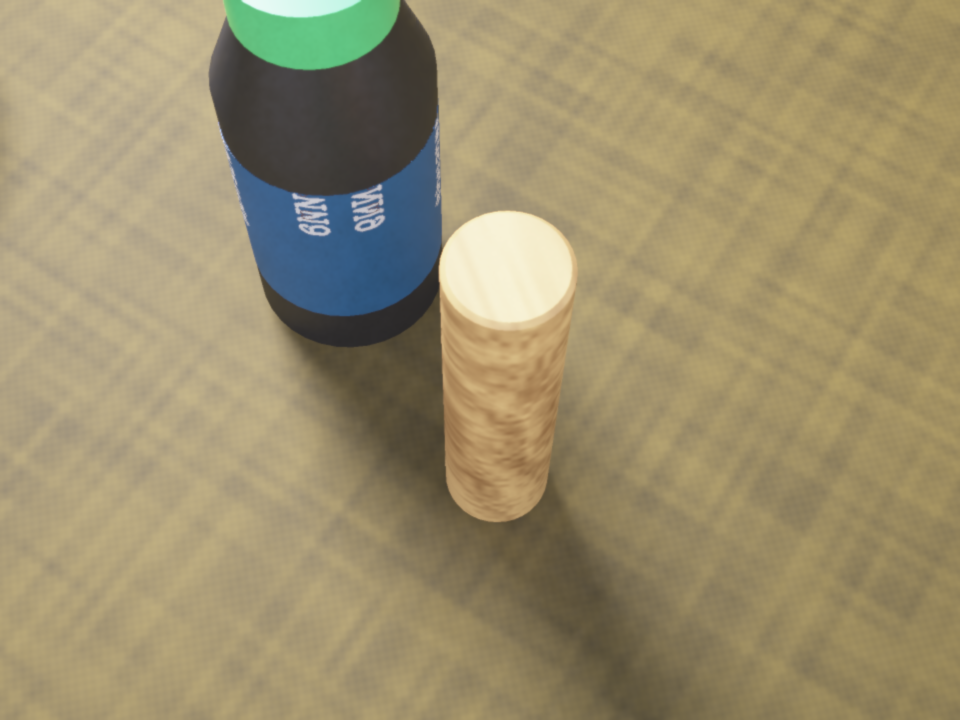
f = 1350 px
Say the depth of the cylinder near (503, 358). [inches] Answer in JSON.
Answer:
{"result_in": 8.5}
Say the depth of pixel (326, 273). [inches] Answer in JSON.
Answer:
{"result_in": 10.8}
Say the depth of pixel (695, 549). [inches] Answer in JSON.
Answer:
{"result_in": 11.1}
Say the depth of pixel (333, 248). [inches] Answer in JSON.
Answer:
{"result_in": 10.4}
Say the depth of pixel (544, 395). [inches] Answer in JSON.
Answer:
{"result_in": 9.2}
Say the depth of pixel (579, 282). [inches] Answer in JSON.
Answer:
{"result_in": 12.3}
Compared with pixel (119, 12), is pixel (584, 439) farther from the camera? Answer in JSON.
Answer:
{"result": false}
how far away is the cylinder near (503, 358) from pixel (584, 439)
[inches] Answer in JSON.
Answer:
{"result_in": 3.2}
